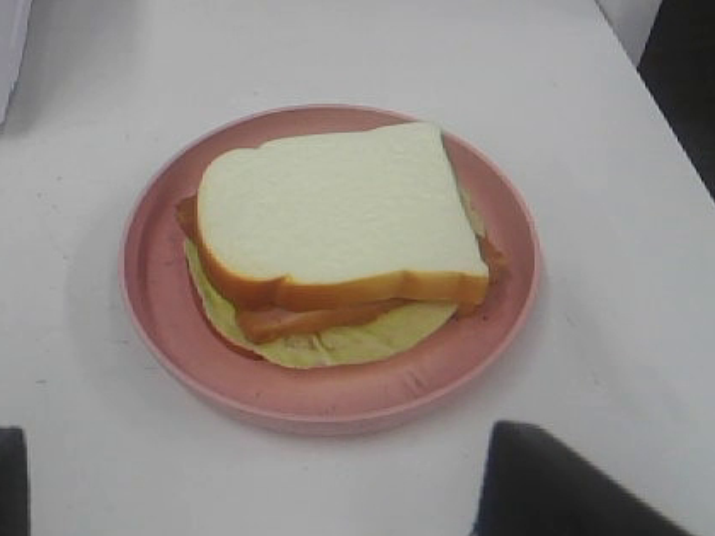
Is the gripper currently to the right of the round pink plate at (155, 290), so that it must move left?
yes
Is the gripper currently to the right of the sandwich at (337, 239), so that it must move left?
no
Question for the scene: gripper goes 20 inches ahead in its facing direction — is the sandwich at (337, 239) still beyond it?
no
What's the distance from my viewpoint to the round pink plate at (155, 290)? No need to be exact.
It's about 17 inches away.
